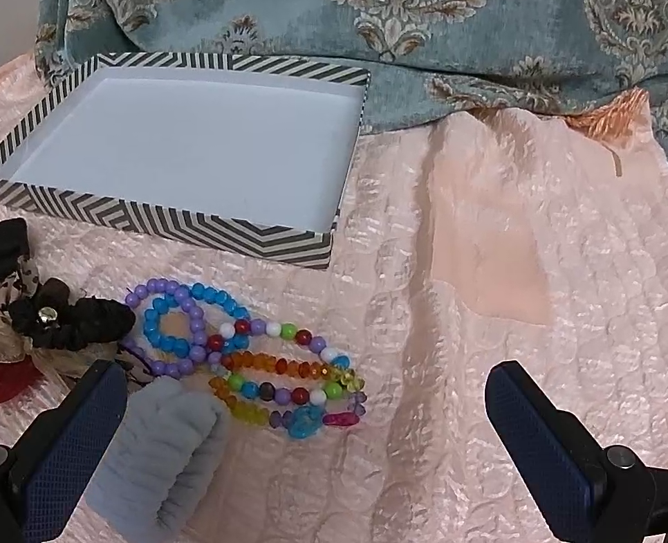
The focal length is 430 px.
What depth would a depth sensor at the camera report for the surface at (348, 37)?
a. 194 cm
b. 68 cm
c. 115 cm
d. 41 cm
d. 41 cm
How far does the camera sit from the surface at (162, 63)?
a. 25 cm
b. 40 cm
b. 40 cm
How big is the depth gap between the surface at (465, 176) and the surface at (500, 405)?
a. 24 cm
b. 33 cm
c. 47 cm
a. 24 cm
